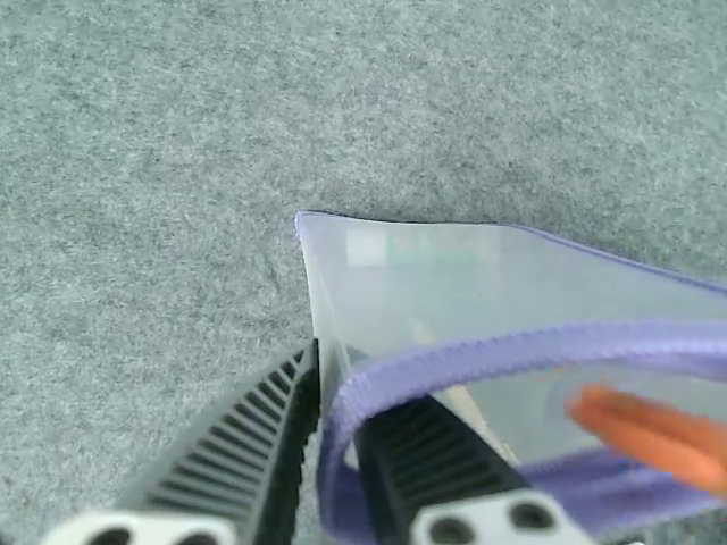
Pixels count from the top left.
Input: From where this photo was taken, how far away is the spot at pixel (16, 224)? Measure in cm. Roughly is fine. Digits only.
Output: 27
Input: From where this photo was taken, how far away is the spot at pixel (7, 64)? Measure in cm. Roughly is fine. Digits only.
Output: 28
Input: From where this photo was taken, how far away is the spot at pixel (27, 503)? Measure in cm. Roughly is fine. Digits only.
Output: 25
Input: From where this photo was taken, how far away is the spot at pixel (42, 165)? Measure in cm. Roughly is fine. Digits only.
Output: 28
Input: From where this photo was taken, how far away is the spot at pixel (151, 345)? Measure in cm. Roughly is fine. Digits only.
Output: 27
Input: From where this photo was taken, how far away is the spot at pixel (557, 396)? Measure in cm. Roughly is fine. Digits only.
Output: 29
